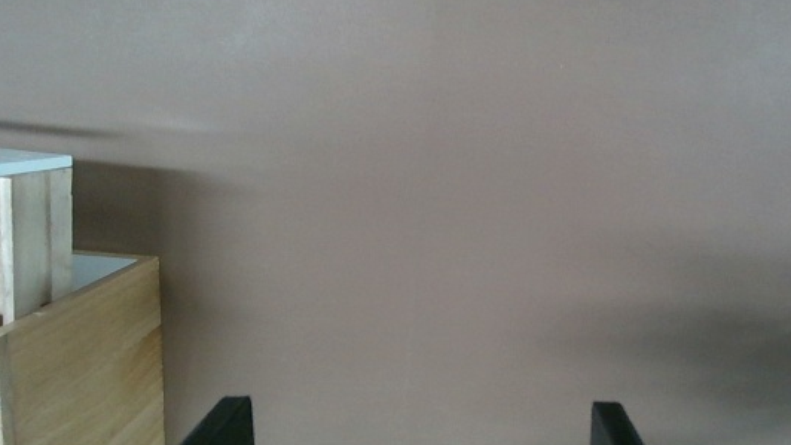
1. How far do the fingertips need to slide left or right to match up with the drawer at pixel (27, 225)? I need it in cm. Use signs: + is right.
-31.1
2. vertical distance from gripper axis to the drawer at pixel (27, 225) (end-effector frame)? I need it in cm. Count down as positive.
-1.3
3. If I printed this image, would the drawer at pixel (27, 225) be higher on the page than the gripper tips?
yes
